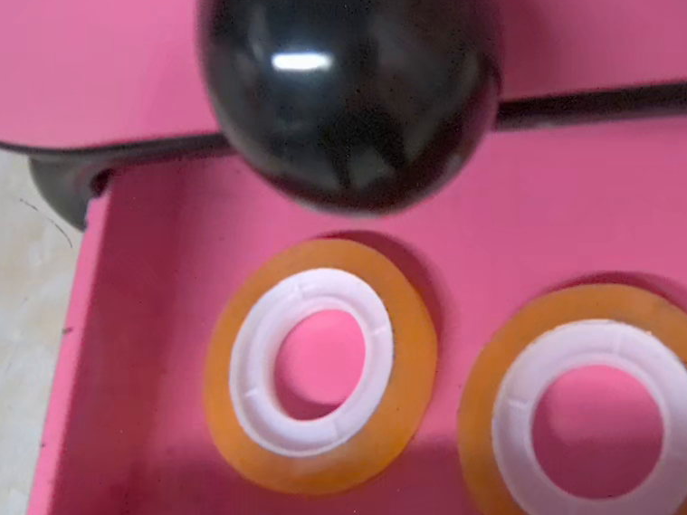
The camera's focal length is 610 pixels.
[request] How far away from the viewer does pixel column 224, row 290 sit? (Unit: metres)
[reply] The depth is 0.157m.
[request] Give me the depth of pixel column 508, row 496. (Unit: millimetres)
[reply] Close to 107mm.
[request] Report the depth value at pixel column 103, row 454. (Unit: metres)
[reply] The camera is 0.144m from pixel column 103, row 454.
